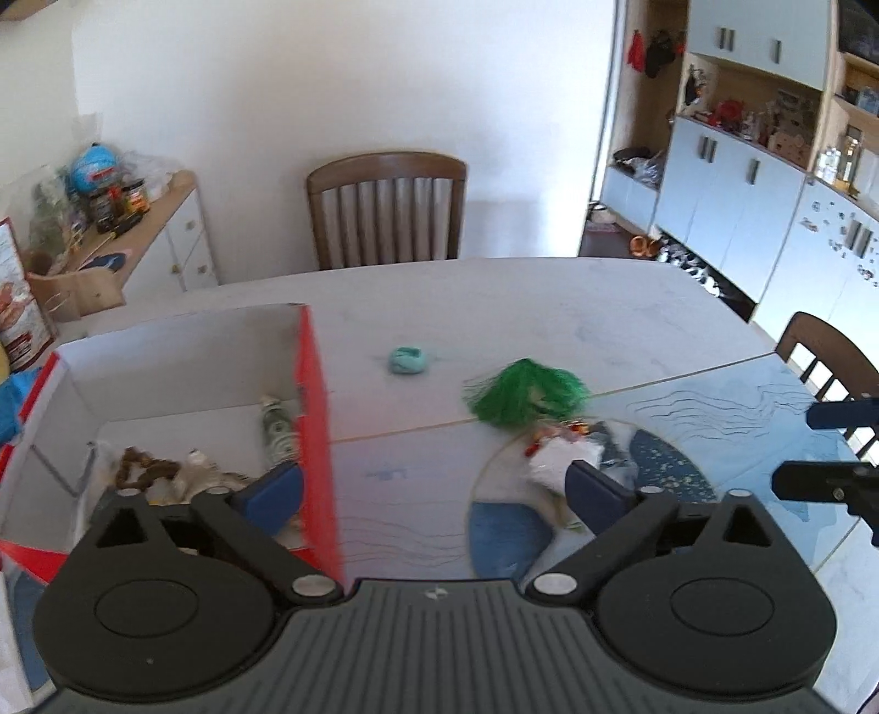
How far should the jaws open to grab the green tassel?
61 mm
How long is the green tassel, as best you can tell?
118 mm
